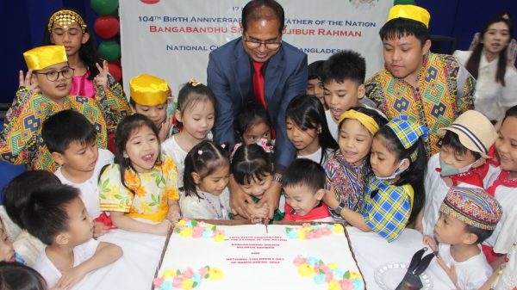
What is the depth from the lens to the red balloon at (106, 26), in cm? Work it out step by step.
Opposite edges: (93, 27), (119, 27)
Actual size across the view ≈ 27.4 cm
Size in pixels = 119 - 93 = 26 px
Focal length ≈ 440 px
Distance = focal length × actual size / size in pixels = 440 × 27.4 / 26 = 463.7 cm
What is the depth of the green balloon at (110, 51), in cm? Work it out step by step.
Opposite edges: (97, 50), (120, 50)
Actual size across the view ≈ 24.9 cm
Size in pixels = 120 - 97 = 23 px
Distance = focal length × actual size / size in pixels = 440 × 24.9 / 23 = 476.3 cm
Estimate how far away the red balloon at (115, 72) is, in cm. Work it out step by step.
Opposite edges: (114, 62), (117, 81)
Actual size across the view ≈ 21.1 cm
Size in pixels = √((117 - 114)² + (81 - 62)²) = 19 px
Distance = focal length × actual size / size in pixels = 440 × 21.1 / 19 = 488.6 cm
